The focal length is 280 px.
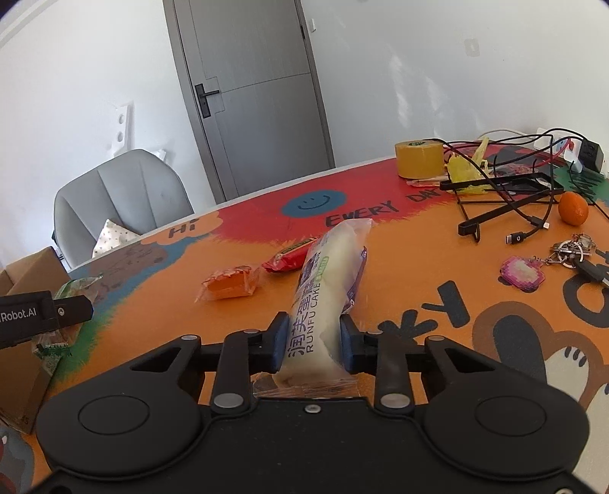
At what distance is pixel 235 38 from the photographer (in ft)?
4.514

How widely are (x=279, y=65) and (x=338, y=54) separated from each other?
1.591 feet

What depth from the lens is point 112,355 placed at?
0.686ft

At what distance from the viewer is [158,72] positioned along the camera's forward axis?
1322 mm

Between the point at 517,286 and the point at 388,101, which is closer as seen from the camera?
the point at 517,286

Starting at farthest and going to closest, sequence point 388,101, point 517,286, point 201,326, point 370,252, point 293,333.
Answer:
1. point 388,101
2. point 370,252
3. point 201,326
4. point 517,286
5. point 293,333

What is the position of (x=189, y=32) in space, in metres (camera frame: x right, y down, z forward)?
(-0.774, -1.368, 1.255)

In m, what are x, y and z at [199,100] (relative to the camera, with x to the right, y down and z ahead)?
(-0.714, -0.940, 1.503)

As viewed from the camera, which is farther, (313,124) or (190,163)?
(313,124)

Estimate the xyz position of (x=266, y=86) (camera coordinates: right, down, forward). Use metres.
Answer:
(-0.299, -1.054, 1.596)

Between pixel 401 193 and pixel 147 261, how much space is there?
0.375 metres

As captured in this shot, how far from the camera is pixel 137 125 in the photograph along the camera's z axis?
143.2cm

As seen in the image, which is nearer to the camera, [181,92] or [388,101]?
[388,101]

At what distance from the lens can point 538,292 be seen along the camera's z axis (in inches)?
6.91

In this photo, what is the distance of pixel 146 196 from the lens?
0.819 m

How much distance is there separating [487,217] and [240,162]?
174.4 cm

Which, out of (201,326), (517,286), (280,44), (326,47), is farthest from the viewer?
(280,44)

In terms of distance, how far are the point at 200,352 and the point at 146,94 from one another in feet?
6.304

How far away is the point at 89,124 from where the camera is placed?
1.294 m

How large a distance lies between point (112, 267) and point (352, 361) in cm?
44.0

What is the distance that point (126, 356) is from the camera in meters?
0.207

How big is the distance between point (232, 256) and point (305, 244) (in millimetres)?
99

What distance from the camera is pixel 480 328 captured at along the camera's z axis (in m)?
0.168
